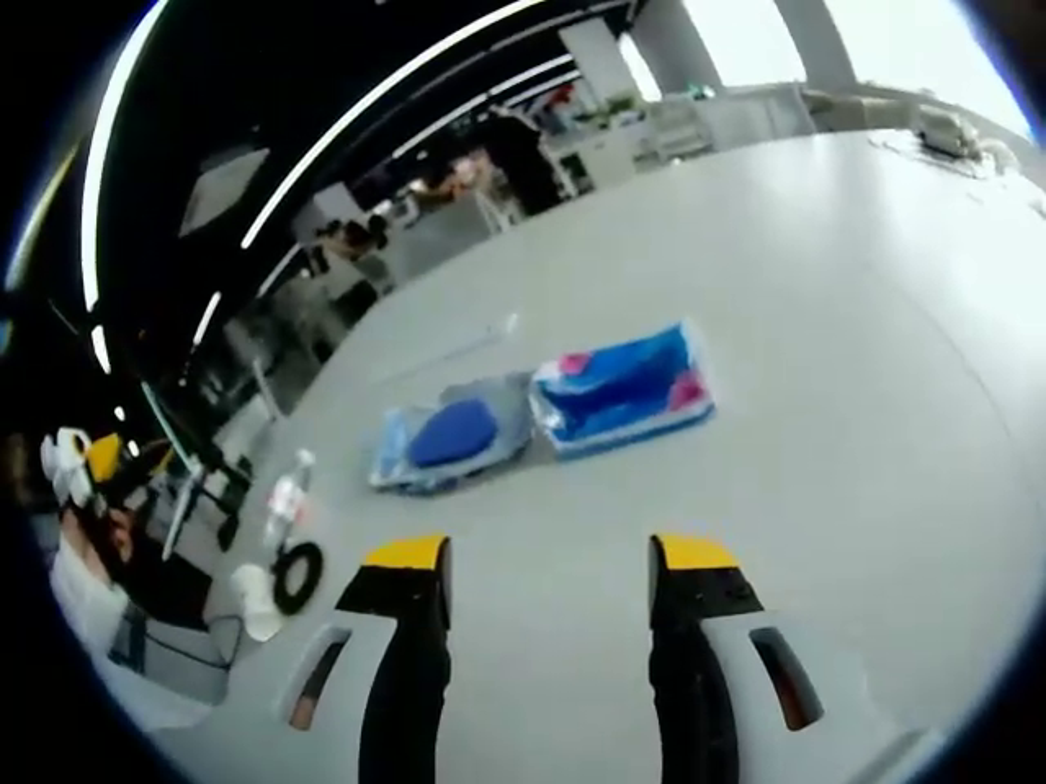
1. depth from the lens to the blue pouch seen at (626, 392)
Maybe 26.2 cm.
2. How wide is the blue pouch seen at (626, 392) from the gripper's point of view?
My estimate is 13.4 cm.
